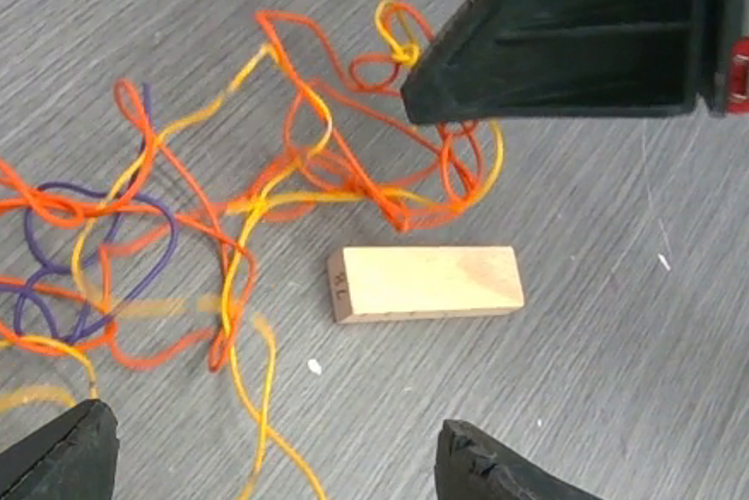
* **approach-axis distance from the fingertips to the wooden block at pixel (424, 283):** 0.106 m
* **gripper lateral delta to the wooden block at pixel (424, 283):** 0.053 m to the right
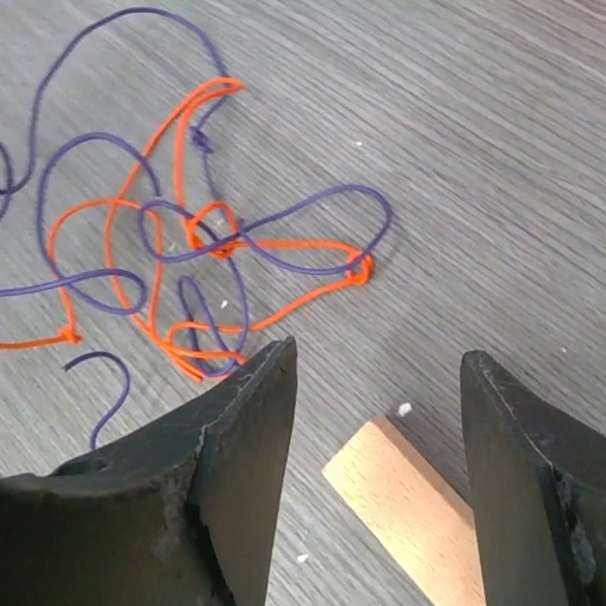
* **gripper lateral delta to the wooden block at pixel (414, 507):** 0.011 m to the right
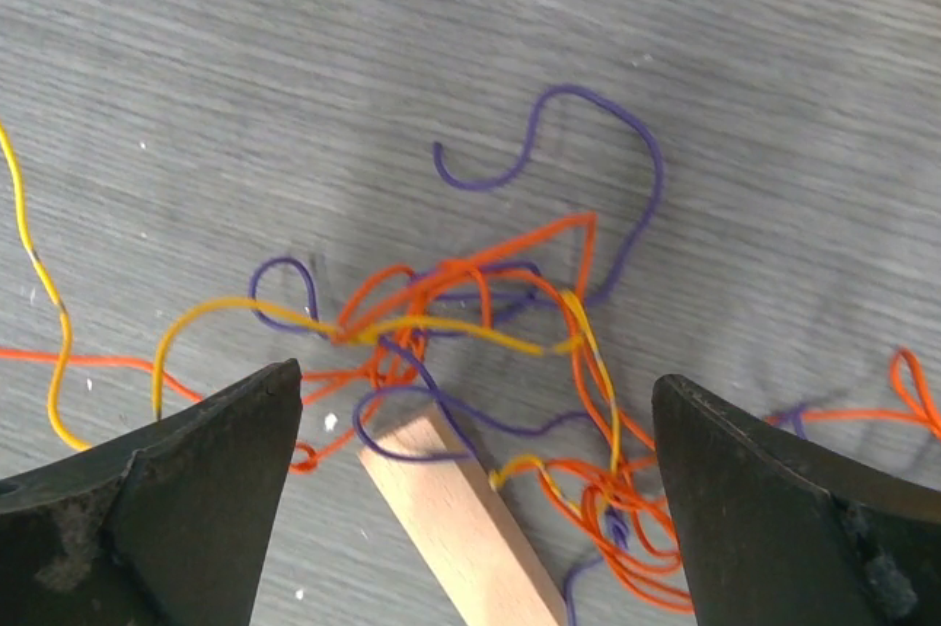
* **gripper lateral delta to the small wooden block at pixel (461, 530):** 0.004 m to the left
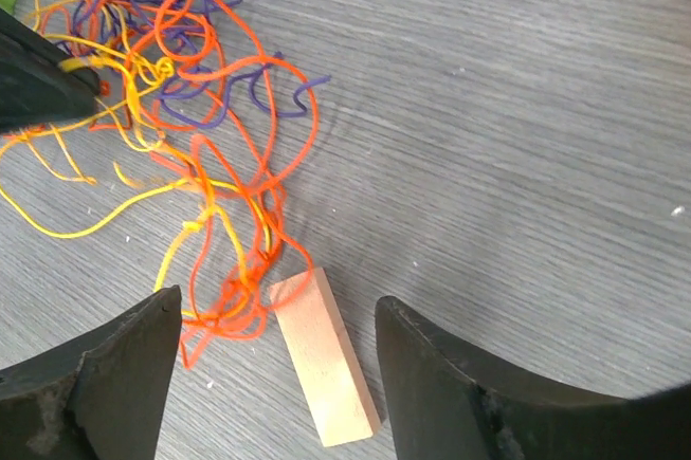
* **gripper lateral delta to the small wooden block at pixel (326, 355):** 0.021 m to the right
